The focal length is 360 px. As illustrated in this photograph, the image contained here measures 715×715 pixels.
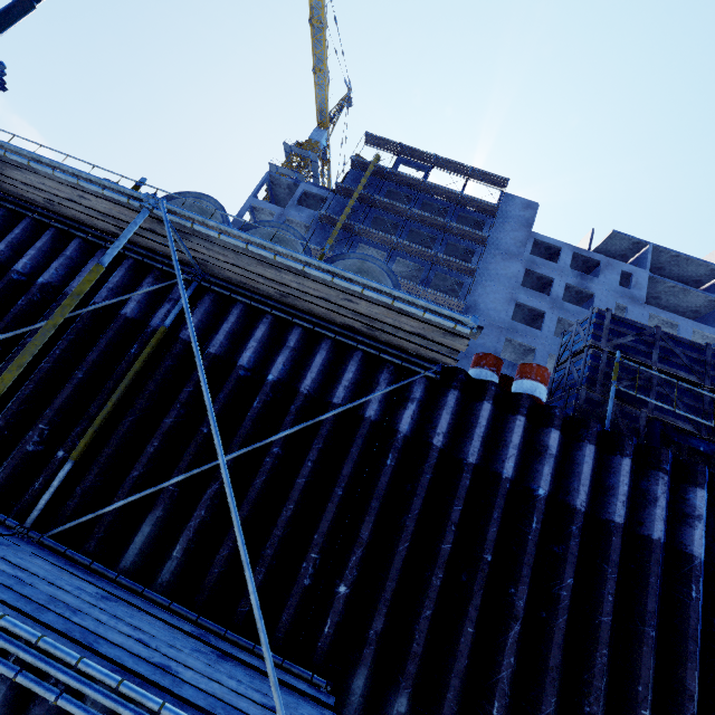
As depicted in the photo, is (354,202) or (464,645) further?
(354,202)

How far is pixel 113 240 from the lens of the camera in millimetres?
5738

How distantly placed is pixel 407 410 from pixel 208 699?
352 centimetres

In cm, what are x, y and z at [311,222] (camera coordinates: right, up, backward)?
(-438, 1271, -3375)

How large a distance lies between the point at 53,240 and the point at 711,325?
5010cm

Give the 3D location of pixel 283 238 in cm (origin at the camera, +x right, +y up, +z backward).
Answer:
(-147, 235, -705)

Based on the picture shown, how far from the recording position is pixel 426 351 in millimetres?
4844

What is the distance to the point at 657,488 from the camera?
481cm

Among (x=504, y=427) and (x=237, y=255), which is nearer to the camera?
(x=237, y=255)

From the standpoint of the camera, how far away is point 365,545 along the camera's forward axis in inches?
175

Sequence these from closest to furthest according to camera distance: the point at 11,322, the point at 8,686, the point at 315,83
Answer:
the point at 8,686, the point at 11,322, the point at 315,83

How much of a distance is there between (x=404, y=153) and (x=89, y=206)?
40.5 metres

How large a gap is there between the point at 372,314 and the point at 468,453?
2.30 metres

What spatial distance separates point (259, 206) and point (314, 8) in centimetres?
2866

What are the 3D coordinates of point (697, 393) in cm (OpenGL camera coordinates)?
(601, -64, -632)

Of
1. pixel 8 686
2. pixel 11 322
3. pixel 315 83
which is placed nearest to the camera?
pixel 8 686

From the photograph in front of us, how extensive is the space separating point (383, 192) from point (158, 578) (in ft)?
129

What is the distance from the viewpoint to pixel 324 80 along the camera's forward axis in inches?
1991

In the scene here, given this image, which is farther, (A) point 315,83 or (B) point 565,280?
(A) point 315,83

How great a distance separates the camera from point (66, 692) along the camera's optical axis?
3854 millimetres

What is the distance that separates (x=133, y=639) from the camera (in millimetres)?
3211

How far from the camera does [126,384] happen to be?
16.1ft

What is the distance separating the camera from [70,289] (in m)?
5.53
